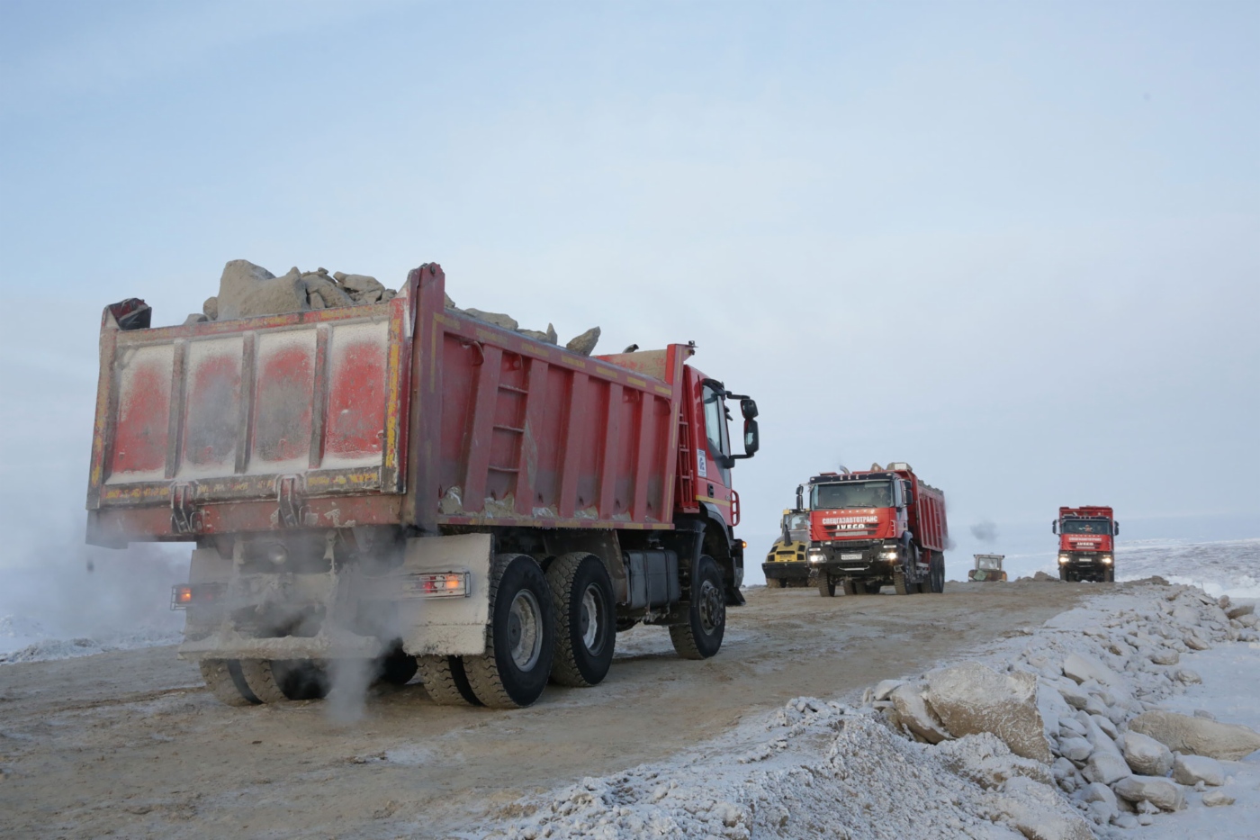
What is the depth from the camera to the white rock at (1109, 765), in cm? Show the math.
Opposite edges: (1082, 772), (1131, 772)
Actual size across the line of sight ~ 31.2 cm
Size in the image = 1131 - 1082 = 49 px
Focal length ~ 1040 px
Distance from the camera = focal length * actual size / size in the image = 1040 * 31.2 / 49 = 662.2 cm
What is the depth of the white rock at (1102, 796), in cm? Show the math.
Opposite edges: (1081, 791), (1117, 799)
Actual size across the line of sight ~ 22.7 cm
Size in the image = sqrt((1117 - 1081)**2 + (799 - 791)**2) = 37 px
Distance from the camera = focal length * actual size / size in the image = 1040 * 22.7 / 37 = 638.1 cm
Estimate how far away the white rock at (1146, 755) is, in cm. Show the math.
Opposite edges: (1123, 753), (1171, 753)
Actual size across the line of sight ~ 31.5 cm
Size in the image = 1171 - 1123 = 48 px
Distance from the camera = focal length * actual size / size in the image = 1040 * 31.5 / 48 = 682.5 cm
